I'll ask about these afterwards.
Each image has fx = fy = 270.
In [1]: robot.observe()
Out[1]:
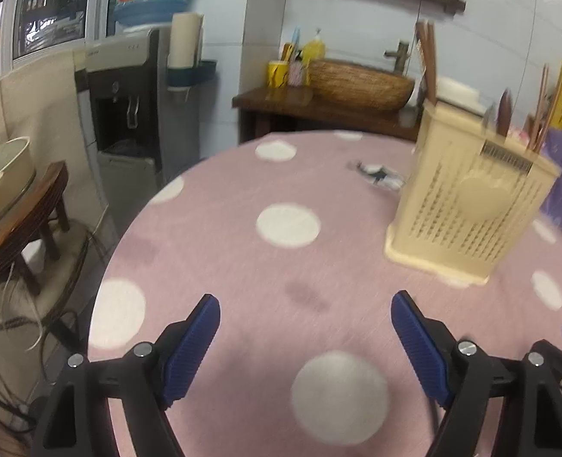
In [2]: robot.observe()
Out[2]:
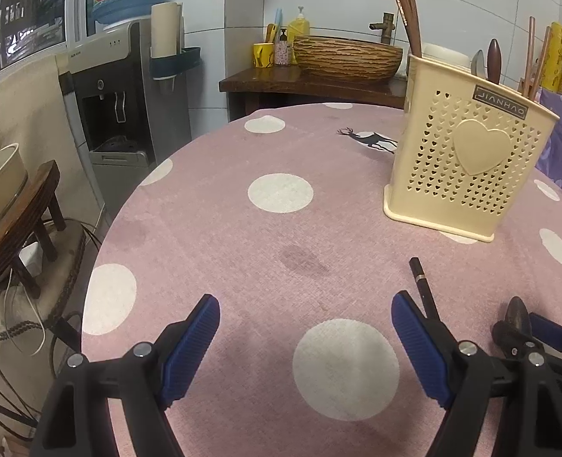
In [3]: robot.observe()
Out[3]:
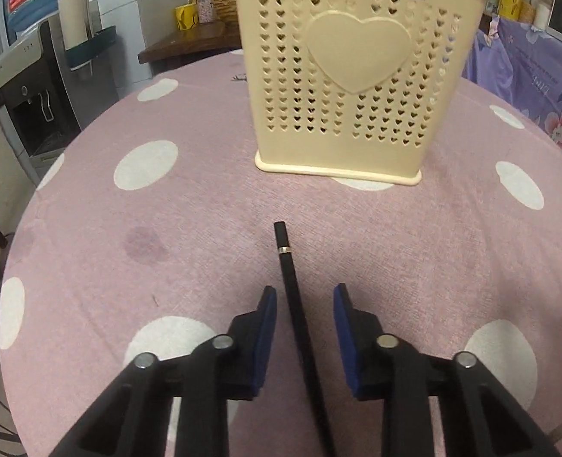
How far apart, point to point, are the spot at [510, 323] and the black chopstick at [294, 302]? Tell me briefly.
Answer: Just about 141 mm.
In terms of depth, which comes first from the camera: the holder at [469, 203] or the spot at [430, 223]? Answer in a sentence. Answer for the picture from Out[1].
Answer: That would be the holder at [469, 203].
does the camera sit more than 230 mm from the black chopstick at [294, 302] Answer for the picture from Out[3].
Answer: No
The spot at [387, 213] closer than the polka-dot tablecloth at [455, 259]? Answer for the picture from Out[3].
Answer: No
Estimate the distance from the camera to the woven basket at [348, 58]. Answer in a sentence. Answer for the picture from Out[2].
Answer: The camera is 645 mm from the woven basket at [348, 58].
